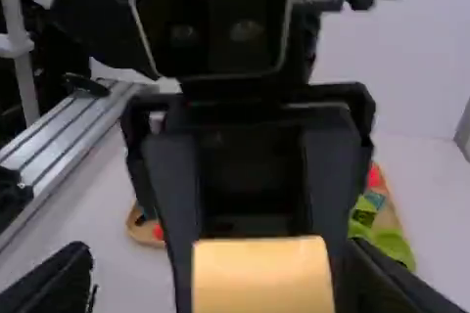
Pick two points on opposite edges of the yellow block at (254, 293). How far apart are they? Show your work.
Physical span ≈ 3.1 cm
Endpoints: (193, 293), (332, 293)
Apparent span = 332 − 193 = 139 px
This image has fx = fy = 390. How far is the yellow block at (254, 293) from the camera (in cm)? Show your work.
Depth = focal length × physical span / apparent span = 390 × 3.1 / 139 = 8.7 cm
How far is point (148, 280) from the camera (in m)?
0.457
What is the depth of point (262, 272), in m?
0.087
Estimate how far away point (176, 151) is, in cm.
13.2
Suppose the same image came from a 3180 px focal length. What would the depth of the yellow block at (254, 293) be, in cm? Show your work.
Depth = focal length × physical span / apparent span = 3180 × 3.1 / 139 = 70.9 cm
